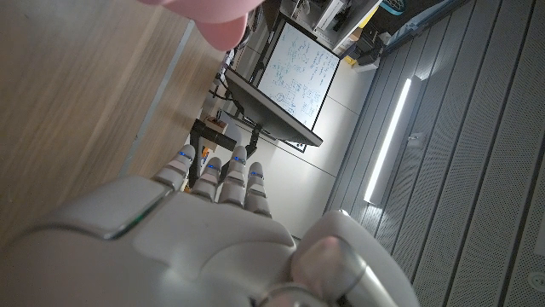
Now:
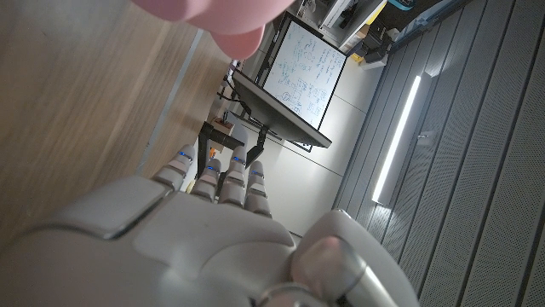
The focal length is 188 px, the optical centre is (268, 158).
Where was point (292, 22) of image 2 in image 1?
[287, 24]
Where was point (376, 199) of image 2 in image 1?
[368, 200]
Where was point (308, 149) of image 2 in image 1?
[302, 150]
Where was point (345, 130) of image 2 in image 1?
[338, 131]
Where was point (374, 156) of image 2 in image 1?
[366, 157]
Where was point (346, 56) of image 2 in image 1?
[339, 59]
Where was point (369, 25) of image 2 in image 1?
[361, 28]
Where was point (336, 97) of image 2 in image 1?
[330, 99]
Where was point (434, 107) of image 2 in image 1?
[424, 109]
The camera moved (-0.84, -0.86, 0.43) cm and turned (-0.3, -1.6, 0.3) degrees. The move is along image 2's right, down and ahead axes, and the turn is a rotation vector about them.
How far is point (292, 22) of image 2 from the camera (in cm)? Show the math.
Match in image 1: (287, 24)
Lens distortion: small, but non-square pixels can throw off triangulation
Estimated depth ≈ 210.6 cm
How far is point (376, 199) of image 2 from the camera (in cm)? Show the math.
Match in image 1: (368, 200)
Lens distortion: small
With the camera's turn undone = (368, 200) rotated by (0.3, 1.6, -0.3) degrees = (375, 199)
Disparity in x = 375 − 376 = -1 px, too small to triangulate
Estimated depth ≈ 169.1 cm
